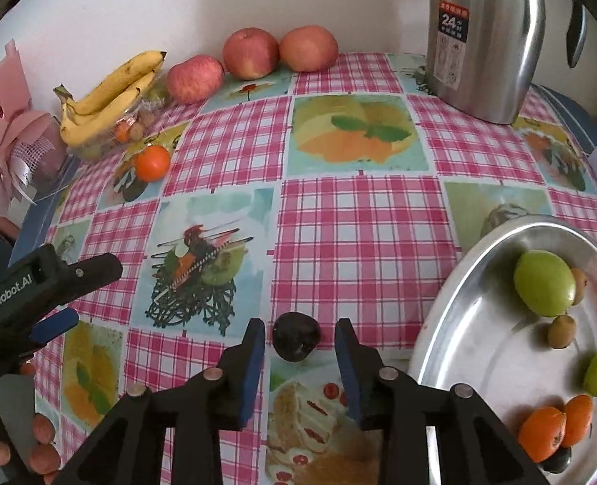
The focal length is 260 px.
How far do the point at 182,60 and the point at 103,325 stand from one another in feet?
1.243

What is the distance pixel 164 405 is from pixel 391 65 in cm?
37.6

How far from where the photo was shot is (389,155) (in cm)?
18.4

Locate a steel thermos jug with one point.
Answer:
[484,44]

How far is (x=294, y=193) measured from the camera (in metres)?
0.186

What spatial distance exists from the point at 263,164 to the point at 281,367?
0.504ft

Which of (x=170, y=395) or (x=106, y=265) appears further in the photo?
(x=106, y=265)

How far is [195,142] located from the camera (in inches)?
9.49

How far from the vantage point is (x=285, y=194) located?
18.7 cm

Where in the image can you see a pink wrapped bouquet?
(10, 140)

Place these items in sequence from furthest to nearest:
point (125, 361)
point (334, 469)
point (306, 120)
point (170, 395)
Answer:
point (306, 120)
point (125, 361)
point (334, 469)
point (170, 395)

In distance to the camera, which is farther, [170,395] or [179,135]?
[179,135]

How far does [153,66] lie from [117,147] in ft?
0.438

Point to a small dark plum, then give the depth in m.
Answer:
[296, 336], 0.127 m

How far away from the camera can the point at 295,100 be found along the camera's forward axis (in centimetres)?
23.8

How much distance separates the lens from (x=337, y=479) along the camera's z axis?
3.82 inches

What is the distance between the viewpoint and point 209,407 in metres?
0.059

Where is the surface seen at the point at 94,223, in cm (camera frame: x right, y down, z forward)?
(-24.1, -2.8, 23.2)

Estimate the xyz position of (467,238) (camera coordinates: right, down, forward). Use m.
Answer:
(0.113, -0.005, 0.145)

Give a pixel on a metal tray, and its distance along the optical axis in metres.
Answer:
(441,332), 0.105 metres

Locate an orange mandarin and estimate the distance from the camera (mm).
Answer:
(152, 162), 206 mm

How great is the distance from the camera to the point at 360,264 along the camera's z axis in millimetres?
153
